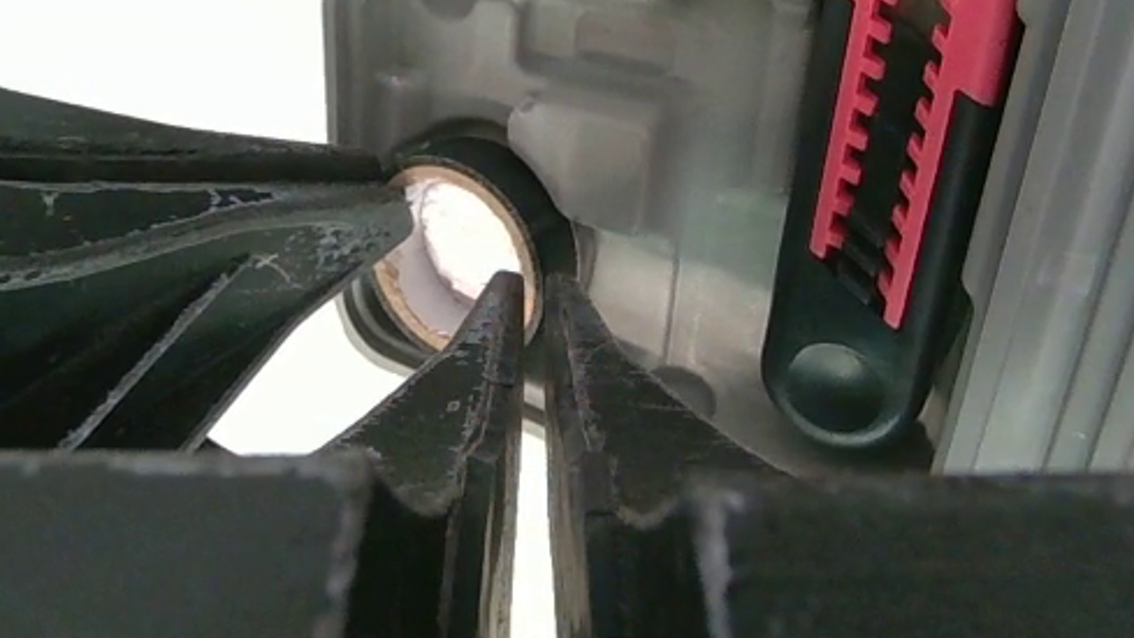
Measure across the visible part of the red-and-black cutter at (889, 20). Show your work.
True span ≈ 2.4 cm
Endpoints: (823, 6), (1011, 47)
Span in the image = √((1011 − 823)² + (47 − 6)²) = 192 px
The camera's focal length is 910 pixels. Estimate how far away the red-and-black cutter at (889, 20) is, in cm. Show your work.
Distance from the camera = focal length × true span / span in the image = 910 × 2.4 / 192 = 11.4 cm
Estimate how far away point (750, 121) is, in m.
0.146
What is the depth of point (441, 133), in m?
0.174
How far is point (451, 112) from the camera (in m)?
0.175
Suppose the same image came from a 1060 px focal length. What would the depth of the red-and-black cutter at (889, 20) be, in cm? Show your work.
Distance from the camera = focal length × true span / span in the image = 1060 × 2.4 / 192 = 13.2 cm
